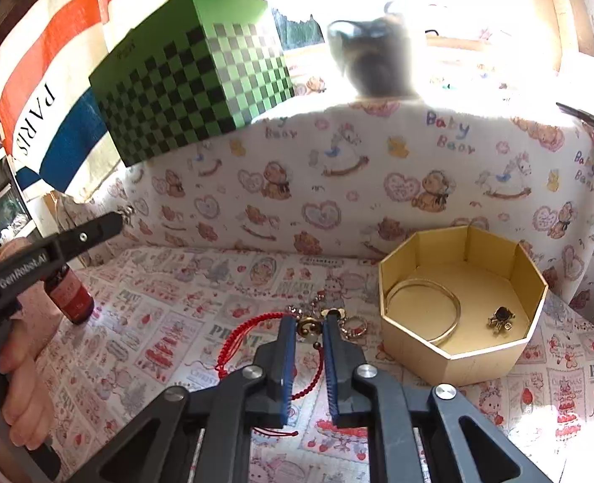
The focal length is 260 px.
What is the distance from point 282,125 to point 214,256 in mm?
180

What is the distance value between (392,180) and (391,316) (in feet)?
0.34

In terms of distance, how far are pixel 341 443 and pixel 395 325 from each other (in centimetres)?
8.0

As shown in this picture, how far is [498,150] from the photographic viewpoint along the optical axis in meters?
0.13

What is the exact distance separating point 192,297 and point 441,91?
1.025ft

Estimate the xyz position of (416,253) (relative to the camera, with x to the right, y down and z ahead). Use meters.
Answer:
(0.102, 0.009, 0.203)

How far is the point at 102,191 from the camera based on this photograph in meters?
0.33

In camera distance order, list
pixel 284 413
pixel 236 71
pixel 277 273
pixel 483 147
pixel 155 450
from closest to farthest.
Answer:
1. pixel 155 450
2. pixel 284 413
3. pixel 483 147
4. pixel 236 71
5. pixel 277 273

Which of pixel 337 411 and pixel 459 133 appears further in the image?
pixel 459 133

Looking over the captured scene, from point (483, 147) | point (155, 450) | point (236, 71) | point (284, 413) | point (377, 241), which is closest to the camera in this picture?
point (155, 450)

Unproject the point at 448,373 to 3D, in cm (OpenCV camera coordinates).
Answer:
(8.2, 7.1, 10.8)

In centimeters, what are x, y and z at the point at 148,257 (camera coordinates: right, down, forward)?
(-22.8, 2.1, 34.9)

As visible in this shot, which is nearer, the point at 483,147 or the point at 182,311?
the point at 483,147

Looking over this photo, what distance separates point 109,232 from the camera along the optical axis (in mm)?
153

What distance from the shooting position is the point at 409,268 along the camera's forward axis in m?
0.20

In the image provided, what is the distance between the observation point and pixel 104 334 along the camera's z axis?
228mm

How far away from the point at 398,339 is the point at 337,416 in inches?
3.41

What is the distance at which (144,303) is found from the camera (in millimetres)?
254

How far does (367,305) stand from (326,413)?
9.4 centimetres

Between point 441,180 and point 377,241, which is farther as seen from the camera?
point 377,241

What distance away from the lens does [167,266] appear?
0.998 feet

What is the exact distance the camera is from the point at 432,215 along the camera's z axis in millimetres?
189

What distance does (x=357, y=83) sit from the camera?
16.3 centimetres
